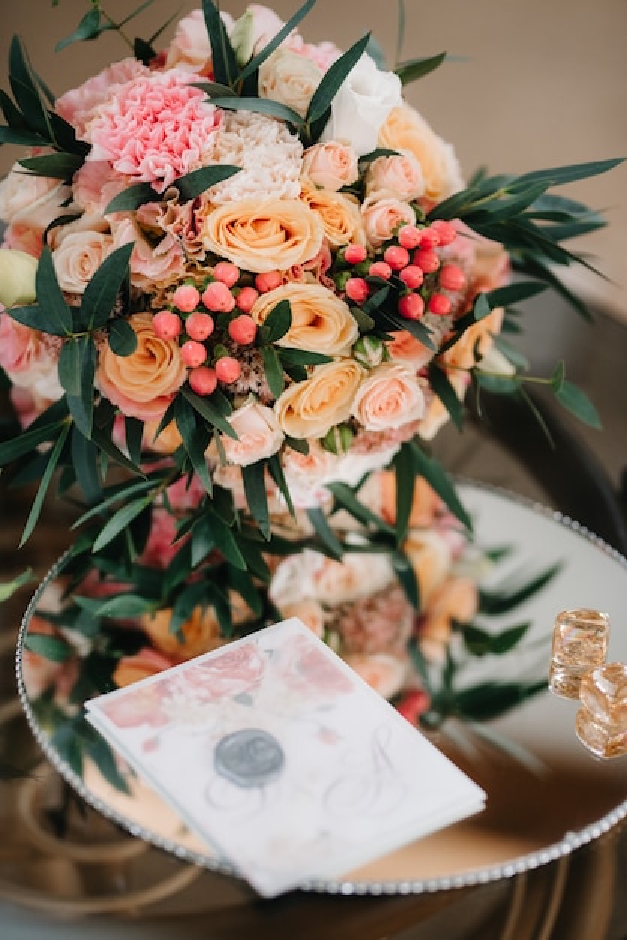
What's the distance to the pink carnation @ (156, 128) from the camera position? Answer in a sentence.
It's 88.9 cm away.

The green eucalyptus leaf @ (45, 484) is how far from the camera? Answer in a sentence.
I'd estimate 92.5 cm.

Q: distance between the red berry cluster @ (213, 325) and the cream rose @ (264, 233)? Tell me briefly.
Around 5.0 cm.

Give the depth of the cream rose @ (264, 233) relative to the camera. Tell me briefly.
Around 89.1 cm.

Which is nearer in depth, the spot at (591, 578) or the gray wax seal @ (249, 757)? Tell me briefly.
Closer: the gray wax seal @ (249, 757)

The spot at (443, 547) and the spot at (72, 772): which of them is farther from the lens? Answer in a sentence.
I think the spot at (443, 547).

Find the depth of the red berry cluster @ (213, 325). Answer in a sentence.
It's roughly 89.7 cm from the lens.

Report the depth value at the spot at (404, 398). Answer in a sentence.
That's 93.3 cm.

